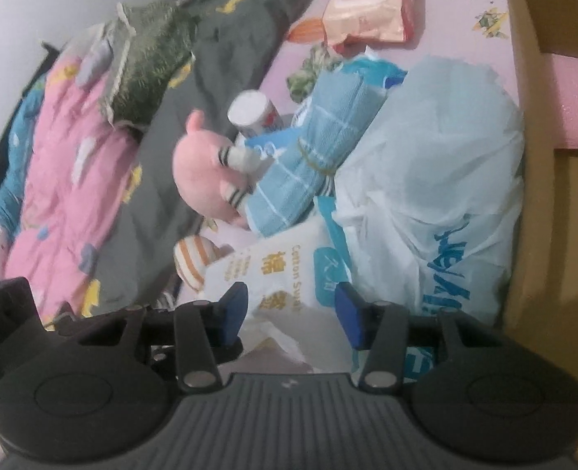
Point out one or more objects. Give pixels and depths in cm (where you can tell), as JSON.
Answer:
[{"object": "white plastic bag", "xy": [442, 188], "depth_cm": 13.6}, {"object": "open cardboard box", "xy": [532, 171], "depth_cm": 11.4}, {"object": "pink plush toy", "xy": [203, 180], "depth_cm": 29.3}, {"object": "white-and-blue cotton pack", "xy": [281, 270]}]

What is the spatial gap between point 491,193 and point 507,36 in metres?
0.275

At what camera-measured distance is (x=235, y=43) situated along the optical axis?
398mm

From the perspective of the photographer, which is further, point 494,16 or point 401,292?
point 494,16

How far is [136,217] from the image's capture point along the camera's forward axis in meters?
0.382

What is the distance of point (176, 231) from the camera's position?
1.243 feet

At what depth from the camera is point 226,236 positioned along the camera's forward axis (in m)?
0.351

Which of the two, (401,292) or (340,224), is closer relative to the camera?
(401,292)

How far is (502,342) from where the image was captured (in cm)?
6.5

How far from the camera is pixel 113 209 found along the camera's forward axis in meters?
0.444

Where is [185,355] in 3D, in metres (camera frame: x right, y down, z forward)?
(-0.024, 0.028, 0.065)

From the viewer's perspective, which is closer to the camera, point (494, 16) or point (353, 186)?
point (353, 186)

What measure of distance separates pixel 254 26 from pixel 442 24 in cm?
27.9

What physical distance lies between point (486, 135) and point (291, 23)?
0.417 meters

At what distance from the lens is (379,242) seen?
0.150m

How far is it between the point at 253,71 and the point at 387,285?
36.6 cm

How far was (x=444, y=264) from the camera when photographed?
13.4 cm

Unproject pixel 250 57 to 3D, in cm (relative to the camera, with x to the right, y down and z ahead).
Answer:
(-5.6, -25.6, 39.1)
